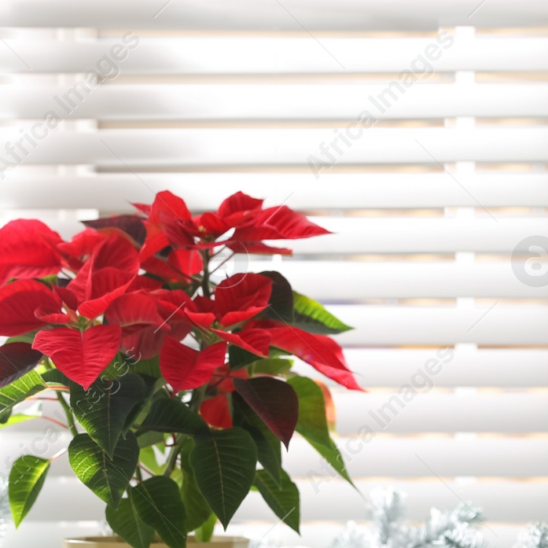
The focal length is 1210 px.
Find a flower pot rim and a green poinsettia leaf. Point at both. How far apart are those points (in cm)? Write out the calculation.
Flower pot rim: pixel (120, 541), depth ≈ 95.8 cm
Green poinsettia leaf: pixel (317, 423), depth ≈ 95.3 cm
Offset in the image plane ≈ 18.2 cm
Depth offset = 95.8 − 95.3 = 0.5 cm
Straight-line distance = √(offset in the image plane² + depth offset²) = √(18.2² + 0.5²) = 18.2 cm
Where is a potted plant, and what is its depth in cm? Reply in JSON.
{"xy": [156, 429], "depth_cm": 89.3}
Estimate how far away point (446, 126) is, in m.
1.156
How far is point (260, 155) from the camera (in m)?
1.126
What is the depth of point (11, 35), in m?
1.137
